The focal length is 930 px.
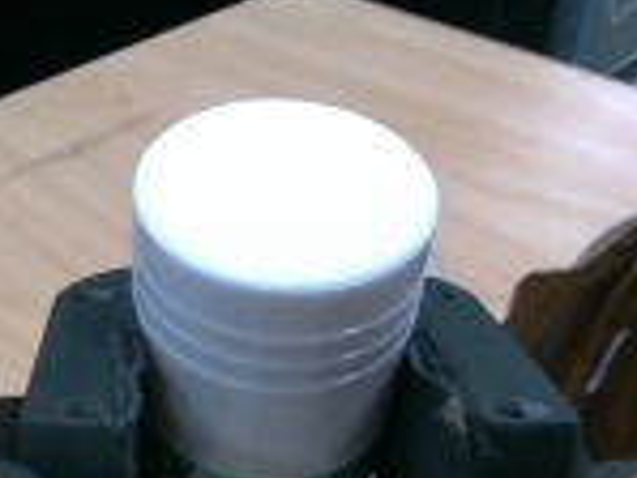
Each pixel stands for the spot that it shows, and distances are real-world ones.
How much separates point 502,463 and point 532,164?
0.388 metres

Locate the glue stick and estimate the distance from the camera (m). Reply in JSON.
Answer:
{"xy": [275, 420], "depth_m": 0.084}

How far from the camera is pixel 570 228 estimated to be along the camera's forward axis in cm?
41.0

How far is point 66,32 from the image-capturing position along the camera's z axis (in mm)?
1213

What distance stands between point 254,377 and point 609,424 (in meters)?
0.210

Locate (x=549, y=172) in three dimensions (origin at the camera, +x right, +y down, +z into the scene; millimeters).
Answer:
(103, -30, 446)

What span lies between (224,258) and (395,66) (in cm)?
47.3

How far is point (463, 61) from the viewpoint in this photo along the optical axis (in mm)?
541

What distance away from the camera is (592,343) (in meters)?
0.273

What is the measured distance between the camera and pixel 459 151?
46.1 centimetres

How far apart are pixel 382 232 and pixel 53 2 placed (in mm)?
1192

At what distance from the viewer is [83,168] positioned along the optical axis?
0.436 m

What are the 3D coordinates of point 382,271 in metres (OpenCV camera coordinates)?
(0.005, 0.003, 0.078)

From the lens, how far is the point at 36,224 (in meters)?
0.395

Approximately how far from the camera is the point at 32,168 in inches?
17.13
